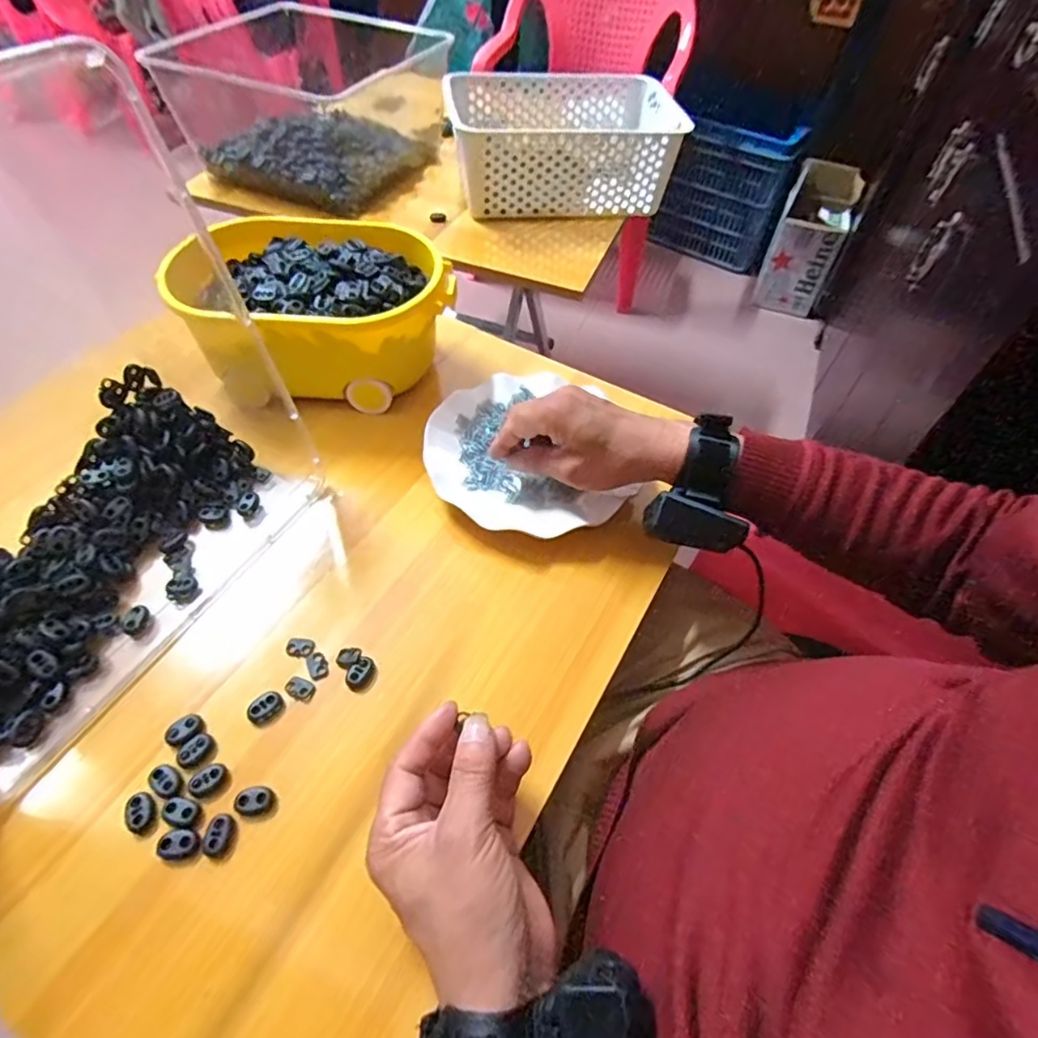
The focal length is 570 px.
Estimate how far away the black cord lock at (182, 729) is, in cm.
36.0
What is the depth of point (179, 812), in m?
0.329
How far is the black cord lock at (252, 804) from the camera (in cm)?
33.7
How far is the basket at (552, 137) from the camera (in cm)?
79.9
